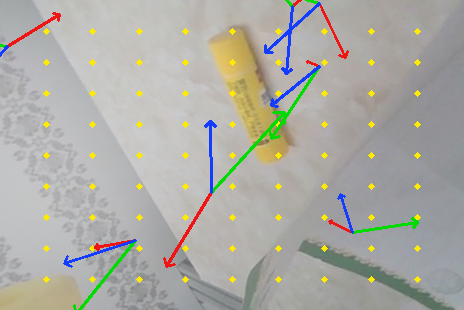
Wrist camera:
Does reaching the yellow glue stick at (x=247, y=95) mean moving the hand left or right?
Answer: left
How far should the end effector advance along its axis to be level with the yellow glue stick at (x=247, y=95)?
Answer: roughly 0.24m
